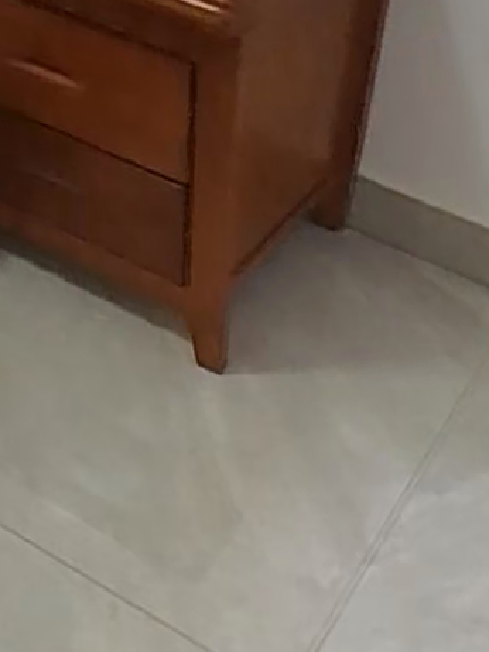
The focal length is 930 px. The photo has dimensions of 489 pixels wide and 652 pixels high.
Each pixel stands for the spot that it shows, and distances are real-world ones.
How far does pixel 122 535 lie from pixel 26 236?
16.25 inches

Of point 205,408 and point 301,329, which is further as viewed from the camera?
point 301,329

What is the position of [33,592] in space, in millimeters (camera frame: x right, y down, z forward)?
(-215, 271, 947)

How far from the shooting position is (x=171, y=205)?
103.5cm

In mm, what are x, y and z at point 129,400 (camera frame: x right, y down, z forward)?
(-139, 90, 1127)

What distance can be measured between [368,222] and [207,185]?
16.16 inches

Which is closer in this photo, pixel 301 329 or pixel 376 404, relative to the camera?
pixel 376 404

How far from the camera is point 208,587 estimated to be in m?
0.961

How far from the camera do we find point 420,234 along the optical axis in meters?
1.316

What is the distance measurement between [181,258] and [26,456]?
28.6cm

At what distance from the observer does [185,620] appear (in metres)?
0.936

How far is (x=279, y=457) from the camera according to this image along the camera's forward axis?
3.547ft

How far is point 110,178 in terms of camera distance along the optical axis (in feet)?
3.455

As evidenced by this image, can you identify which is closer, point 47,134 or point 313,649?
point 313,649

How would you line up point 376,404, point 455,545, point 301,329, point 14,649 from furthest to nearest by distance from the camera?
point 301,329
point 376,404
point 455,545
point 14,649

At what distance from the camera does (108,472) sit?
3.466 ft

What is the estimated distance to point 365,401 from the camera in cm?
115.7

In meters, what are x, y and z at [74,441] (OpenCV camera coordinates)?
(-0.197, 0.133, 1.081)

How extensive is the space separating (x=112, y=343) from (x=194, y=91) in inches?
15.13

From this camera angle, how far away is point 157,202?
3.414 ft

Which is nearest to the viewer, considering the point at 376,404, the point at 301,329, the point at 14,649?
the point at 14,649

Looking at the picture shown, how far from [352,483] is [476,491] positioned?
0.480 ft

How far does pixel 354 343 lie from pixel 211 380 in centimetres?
21.7
